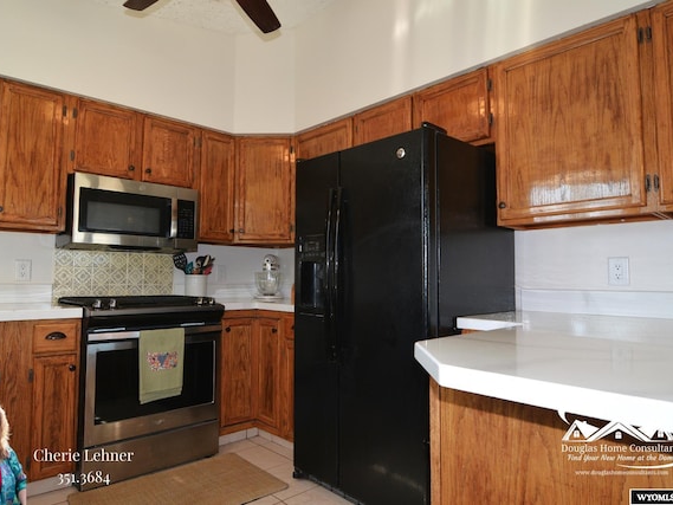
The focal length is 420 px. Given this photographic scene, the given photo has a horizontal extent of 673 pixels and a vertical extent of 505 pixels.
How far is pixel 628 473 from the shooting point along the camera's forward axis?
0.78 meters

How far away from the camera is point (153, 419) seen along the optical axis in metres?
2.37

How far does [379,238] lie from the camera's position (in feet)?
6.25

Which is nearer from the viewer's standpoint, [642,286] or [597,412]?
[597,412]

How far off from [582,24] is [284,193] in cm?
204

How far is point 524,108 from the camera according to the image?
1.94m

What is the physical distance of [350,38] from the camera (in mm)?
2744

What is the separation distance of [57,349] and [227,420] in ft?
3.80

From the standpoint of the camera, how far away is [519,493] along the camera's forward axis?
35.9 inches

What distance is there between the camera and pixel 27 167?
2.30m

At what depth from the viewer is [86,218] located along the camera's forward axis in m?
2.44

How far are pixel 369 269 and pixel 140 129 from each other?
187cm

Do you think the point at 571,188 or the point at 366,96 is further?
the point at 366,96

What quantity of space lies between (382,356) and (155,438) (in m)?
1.46

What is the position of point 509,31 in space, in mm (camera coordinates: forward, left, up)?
(2000, -805, 1034)

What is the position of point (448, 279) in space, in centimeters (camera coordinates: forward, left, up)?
(178, -47, -11)

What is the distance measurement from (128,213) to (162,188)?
11.0 inches

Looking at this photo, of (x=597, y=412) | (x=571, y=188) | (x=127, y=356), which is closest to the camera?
(x=597, y=412)

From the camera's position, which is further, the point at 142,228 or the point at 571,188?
the point at 142,228

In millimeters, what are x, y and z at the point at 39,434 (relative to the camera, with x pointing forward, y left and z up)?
(2054, 1471, -901)

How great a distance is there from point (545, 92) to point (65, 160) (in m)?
2.57

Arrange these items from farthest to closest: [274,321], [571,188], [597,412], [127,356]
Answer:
[274,321] → [127,356] → [571,188] → [597,412]

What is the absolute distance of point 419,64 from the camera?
235 cm
